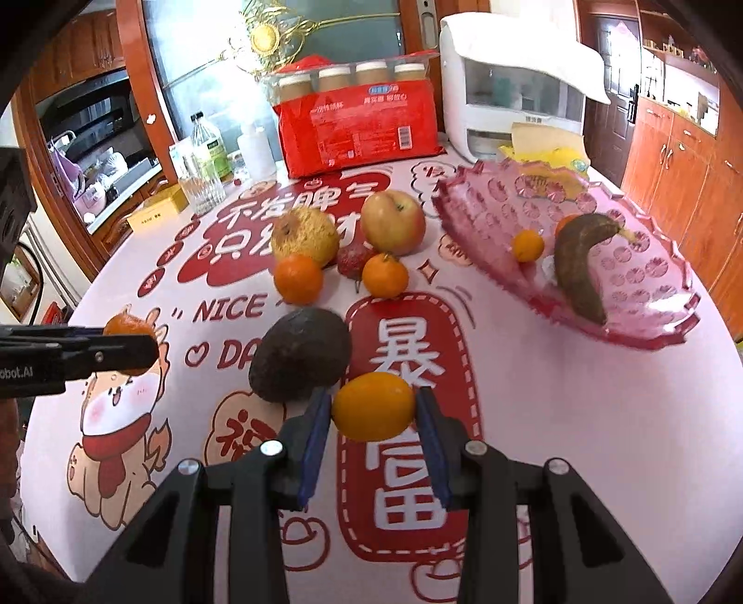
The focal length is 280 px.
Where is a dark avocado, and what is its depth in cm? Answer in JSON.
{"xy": [302, 356], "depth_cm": 16.9}
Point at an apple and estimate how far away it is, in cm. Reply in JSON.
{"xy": [394, 223], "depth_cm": 25.0}
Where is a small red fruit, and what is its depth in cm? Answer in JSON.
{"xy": [353, 261], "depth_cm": 25.2}
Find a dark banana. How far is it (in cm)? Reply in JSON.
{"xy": [578, 265], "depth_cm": 18.0}
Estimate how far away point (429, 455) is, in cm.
8.7
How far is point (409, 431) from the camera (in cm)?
17.5
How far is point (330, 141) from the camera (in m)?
0.412
